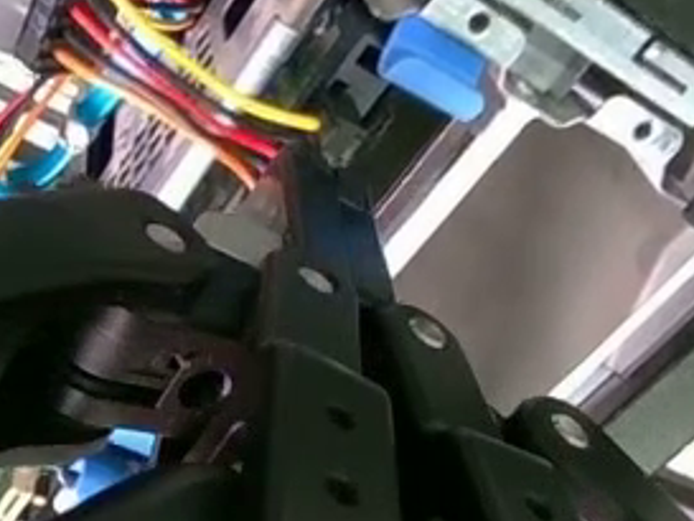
**Roughly how far is the point at (685, 135) from the point at (659, 174) in the actual scene?**
0.8 centimeters

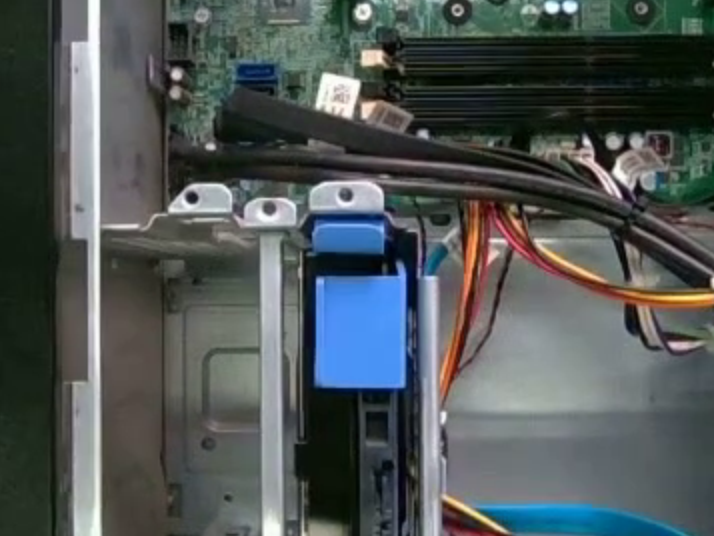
**Roughly how far is the point at (579, 421) from the point at (319, 511) in the actual scene?
A: 18.3 centimeters
B: 10.0 centimeters
C: 33.7 centimeters
D: 5.4 centimeters**
A: 18.3 centimeters

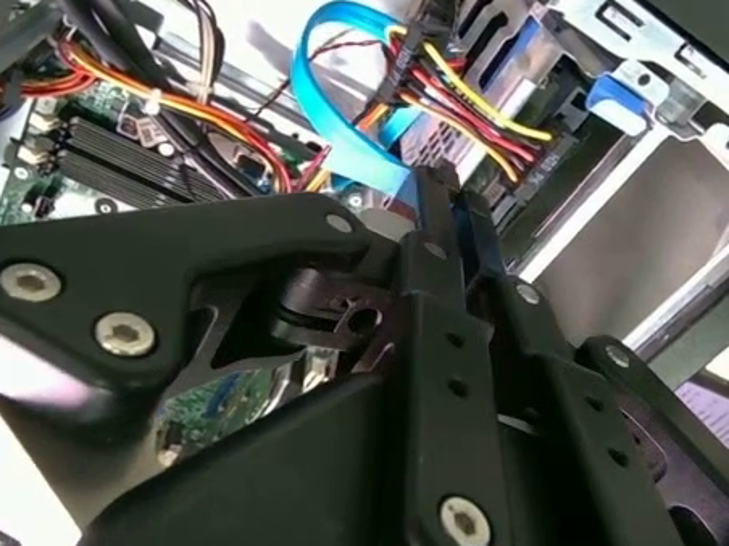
**Roughly how far is the point at (518, 453) from the point at (95, 229) in the actual scene?
A: 13.0 centimeters
B: 1.6 centimeters
C: 6.4 centimeters
D: 3.2 centimeters**
C: 6.4 centimeters

